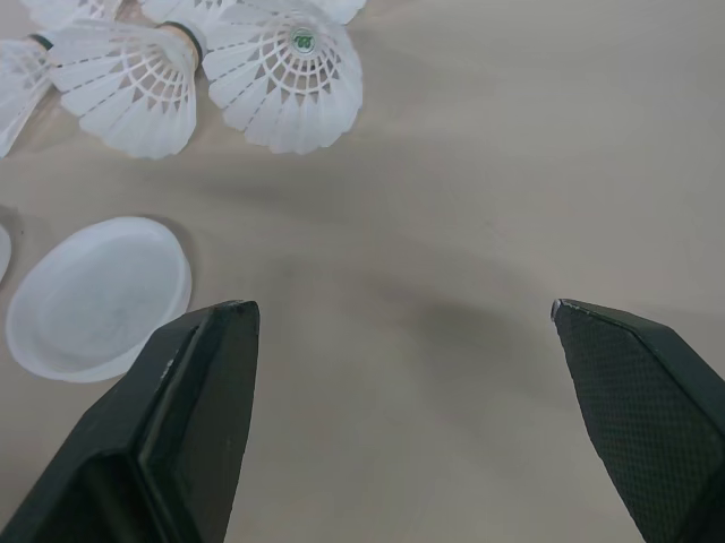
what depth is the spot at <409, 97> at
Roughly is fine.
About 18 cm.
Taking depth into account, what's the distance between the spot at <469, 329> and the spot at <225, 483>? Roughly is fine.
About 7 cm.
Distance of the spot at <225, 483> from the lens? Roughly is fine.
About 7 cm.
The spot at <60, 241> is how far from the spot at <593, 449>? Roughly is fine.
About 20 cm.
Checking: how far is the spot at <593, 449> from my camera right now? Roughly is fine.
About 7 cm.
Depth to the spot at <278, 252>, please. Roughly is fine.
About 15 cm.
Camera distance of the spot at <469, 329>? Roughly is fine.
About 12 cm.
I need to know if the spot at <360, 264> is closer than 29 cm to the camera. (yes/no)
Yes.
